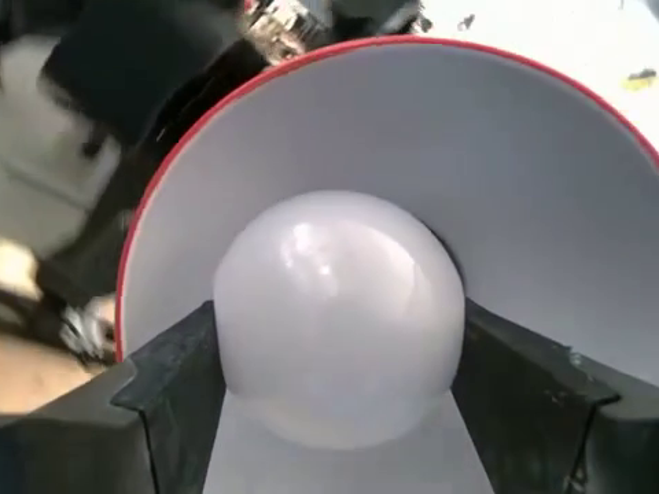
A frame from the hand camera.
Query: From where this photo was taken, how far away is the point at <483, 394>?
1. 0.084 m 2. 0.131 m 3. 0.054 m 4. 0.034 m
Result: 1. 0.084 m
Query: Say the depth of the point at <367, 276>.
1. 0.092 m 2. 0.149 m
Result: 1. 0.092 m
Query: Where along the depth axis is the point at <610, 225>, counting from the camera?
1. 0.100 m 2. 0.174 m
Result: 1. 0.100 m
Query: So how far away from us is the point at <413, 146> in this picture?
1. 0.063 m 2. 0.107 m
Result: 2. 0.107 m
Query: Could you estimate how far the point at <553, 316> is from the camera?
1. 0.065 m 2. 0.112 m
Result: 2. 0.112 m
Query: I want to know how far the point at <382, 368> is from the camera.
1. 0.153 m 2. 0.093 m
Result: 2. 0.093 m
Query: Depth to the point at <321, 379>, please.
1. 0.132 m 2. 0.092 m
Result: 2. 0.092 m
